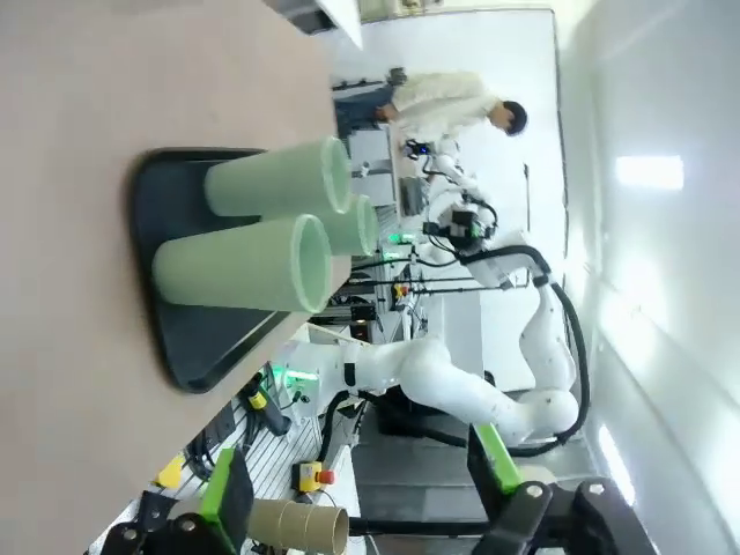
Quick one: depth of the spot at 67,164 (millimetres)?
254
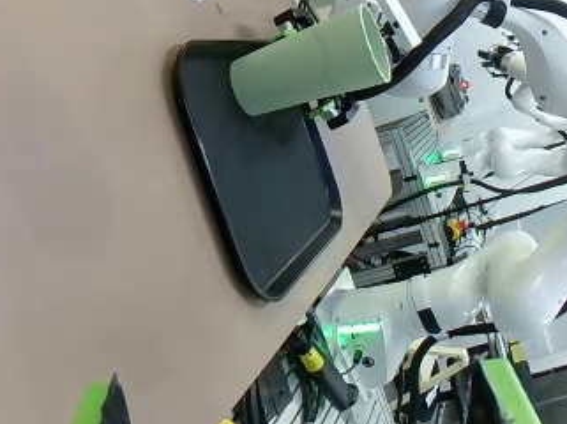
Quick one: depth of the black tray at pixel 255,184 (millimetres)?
694
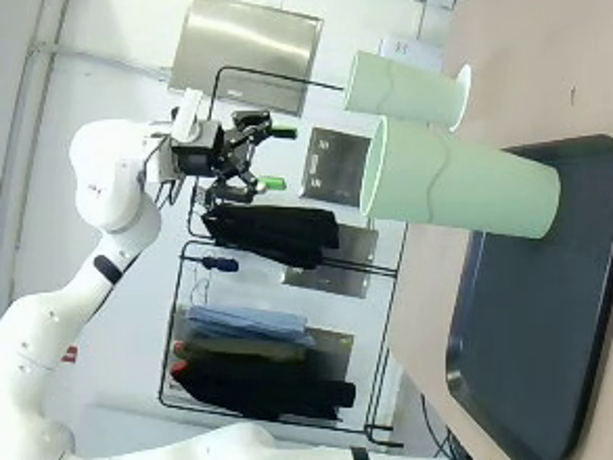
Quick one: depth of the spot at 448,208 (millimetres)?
609
